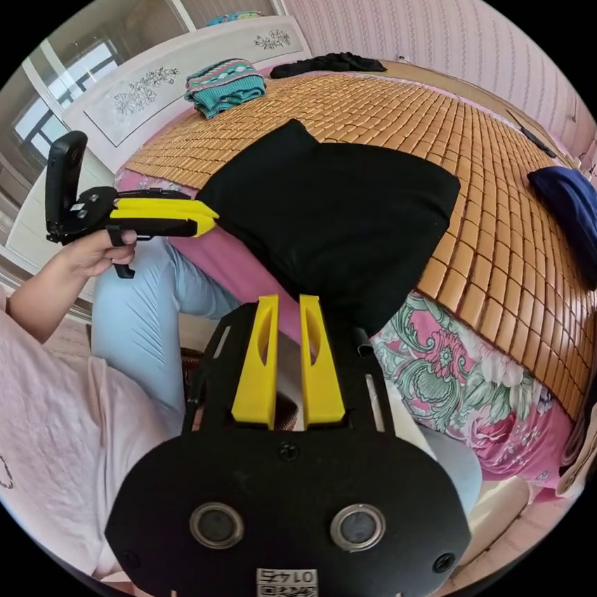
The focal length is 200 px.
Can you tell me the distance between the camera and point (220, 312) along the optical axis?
621 mm

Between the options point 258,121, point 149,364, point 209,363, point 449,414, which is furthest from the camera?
point 258,121

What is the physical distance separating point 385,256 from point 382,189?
0.08 metres

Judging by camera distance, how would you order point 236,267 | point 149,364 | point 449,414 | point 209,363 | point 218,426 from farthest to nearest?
point 149,364, point 236,267, point 449,414, point 209,363, point 218,426

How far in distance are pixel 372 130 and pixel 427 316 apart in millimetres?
364

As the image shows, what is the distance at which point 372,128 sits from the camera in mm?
292

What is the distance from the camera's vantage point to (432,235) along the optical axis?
5.93 inches

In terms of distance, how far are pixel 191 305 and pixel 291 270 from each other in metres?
0.44

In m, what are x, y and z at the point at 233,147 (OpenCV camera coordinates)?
(-0.139, -0.330, 0.344)

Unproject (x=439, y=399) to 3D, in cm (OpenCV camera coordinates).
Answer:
(13.8, 9.8, 14.9)

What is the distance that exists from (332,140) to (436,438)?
0.47 meters

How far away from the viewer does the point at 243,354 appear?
0.258ft

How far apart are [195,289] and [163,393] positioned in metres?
0.27

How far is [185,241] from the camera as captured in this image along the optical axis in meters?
0.31

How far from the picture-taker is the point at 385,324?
0.525 ft

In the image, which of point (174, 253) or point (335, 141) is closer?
point (335, 141)

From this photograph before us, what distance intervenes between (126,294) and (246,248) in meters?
0.28

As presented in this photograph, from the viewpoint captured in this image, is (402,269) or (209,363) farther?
(402,269)

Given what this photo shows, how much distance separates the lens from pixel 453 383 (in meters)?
0.14

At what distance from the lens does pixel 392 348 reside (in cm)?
16.9

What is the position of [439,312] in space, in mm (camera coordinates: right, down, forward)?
(137, 13, 164)

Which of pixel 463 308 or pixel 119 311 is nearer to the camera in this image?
pixel 463 308

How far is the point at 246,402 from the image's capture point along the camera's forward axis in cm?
6.1
